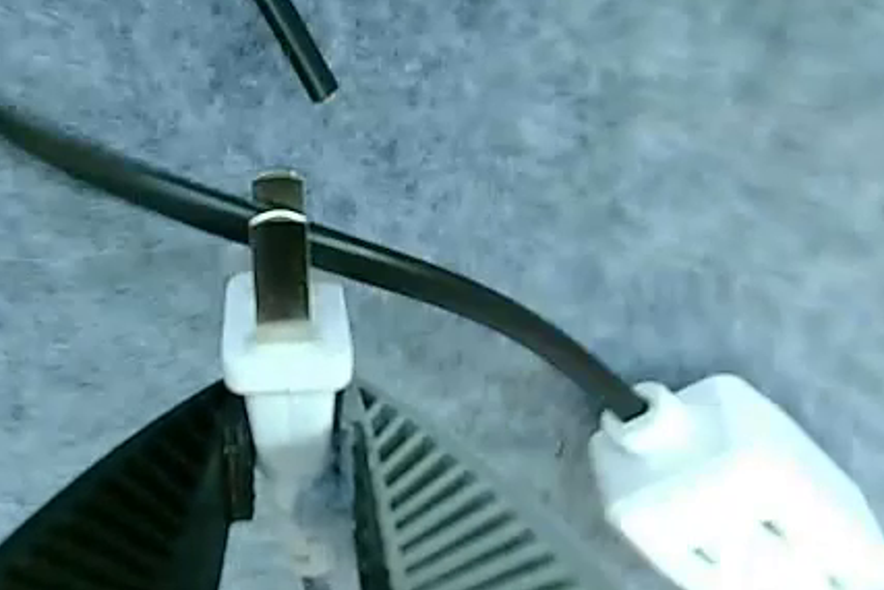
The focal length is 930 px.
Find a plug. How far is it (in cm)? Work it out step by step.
Location: (717, 487)
Edges: (671, 579), (810, 440)
Apparent size = √((810 - 671)² + (579 - 440)²) = 197 px
True size ≈ 3.5 cm
Distance = focal length × true size / apparent size = 930 × 3.5 / 197 = 16.5 cm
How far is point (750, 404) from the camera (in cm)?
15.5
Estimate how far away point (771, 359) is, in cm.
15.3
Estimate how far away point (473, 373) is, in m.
0.17
